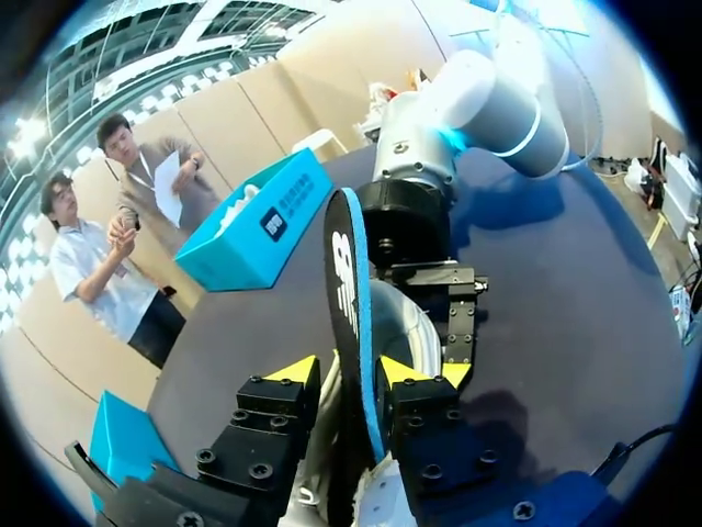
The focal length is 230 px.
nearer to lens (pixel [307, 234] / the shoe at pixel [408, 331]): The shoe at pixel [408, 331].
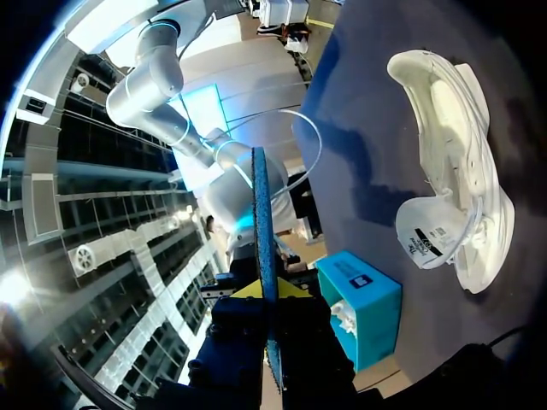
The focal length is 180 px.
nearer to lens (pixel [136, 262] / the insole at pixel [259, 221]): The insole at pixel [259, 221].
